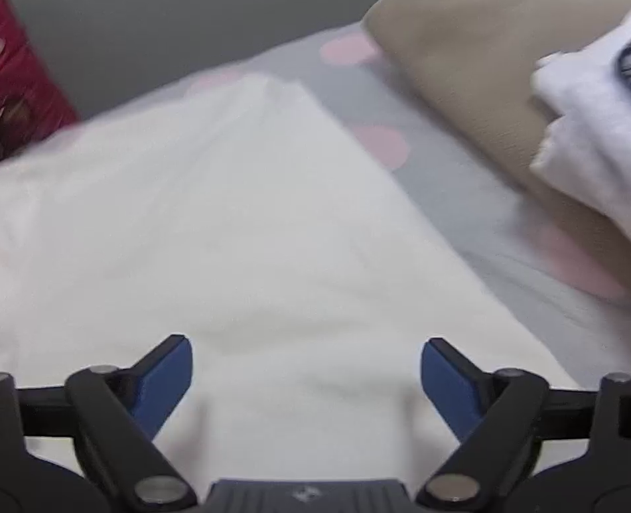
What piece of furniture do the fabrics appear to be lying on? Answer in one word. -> Bed
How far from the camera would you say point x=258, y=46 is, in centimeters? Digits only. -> 125.7
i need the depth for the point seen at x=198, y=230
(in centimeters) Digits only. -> 27.4
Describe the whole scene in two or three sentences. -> A black gripper with two blue-padded fingers is held open over a large white cloth. The cloth is spread on a light grey sheet with pink dots, with a tan fabric item and a bunched white cloth at the upper right. Something dark red is partly visible at the upper left, next to a plain grey background.
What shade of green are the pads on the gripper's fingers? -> The pads on the gripper's fingers are blue, not green.
